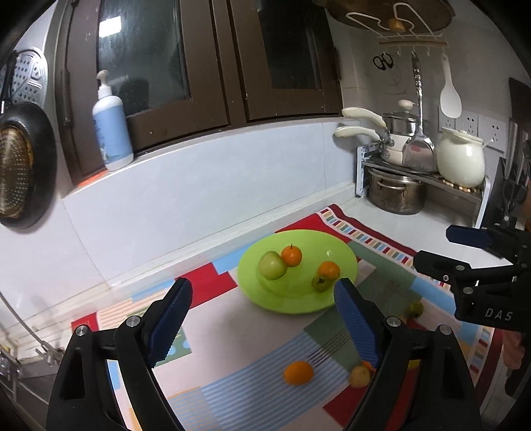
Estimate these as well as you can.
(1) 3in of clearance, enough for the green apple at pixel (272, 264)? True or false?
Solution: true
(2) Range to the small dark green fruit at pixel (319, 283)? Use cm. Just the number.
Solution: 30.7
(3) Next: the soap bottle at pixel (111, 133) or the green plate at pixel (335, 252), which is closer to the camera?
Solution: soap bottle
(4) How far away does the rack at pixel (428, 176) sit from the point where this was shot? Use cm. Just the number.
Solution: 38.3
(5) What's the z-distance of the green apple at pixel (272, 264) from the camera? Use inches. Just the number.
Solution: 13.5
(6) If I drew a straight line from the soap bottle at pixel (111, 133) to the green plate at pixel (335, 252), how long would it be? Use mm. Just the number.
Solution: 467
